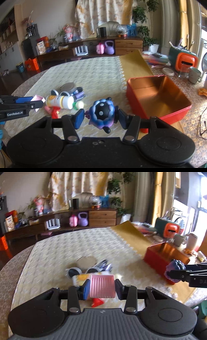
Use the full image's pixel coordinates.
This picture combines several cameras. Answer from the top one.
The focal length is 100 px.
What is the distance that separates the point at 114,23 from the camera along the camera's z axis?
1625 mm

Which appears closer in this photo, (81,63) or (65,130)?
(65,130)

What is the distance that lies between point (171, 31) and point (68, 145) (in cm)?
186.8

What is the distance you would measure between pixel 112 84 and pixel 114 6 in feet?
5.619

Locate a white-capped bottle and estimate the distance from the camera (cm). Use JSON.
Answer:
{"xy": [59, 102], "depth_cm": 30.3}

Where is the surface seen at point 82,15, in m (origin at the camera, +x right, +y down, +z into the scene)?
(-0.382, -1.433, 1.463)

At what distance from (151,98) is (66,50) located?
6.320ft

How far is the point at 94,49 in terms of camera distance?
1966mm

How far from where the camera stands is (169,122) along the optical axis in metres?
0.213

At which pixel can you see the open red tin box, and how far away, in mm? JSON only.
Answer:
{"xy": [159, 98], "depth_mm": 320}

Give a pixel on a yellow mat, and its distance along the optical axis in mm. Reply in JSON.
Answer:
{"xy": [133, 65], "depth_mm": 554}

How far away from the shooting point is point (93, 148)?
4.8cm

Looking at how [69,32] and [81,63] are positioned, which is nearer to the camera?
[81,63]

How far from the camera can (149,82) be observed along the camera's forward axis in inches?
13.79

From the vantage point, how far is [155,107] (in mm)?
290

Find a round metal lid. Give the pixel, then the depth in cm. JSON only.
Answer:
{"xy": [68, 86], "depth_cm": 40.2}

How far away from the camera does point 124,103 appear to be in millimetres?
327

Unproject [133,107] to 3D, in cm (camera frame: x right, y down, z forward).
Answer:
(9.8, 6.0, 28.0)

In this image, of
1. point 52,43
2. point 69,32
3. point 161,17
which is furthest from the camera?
point 52,43

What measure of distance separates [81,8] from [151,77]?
194.7cm

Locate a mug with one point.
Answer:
(195,74)

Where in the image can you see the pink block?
(37, 99)

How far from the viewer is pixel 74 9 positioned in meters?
1.479
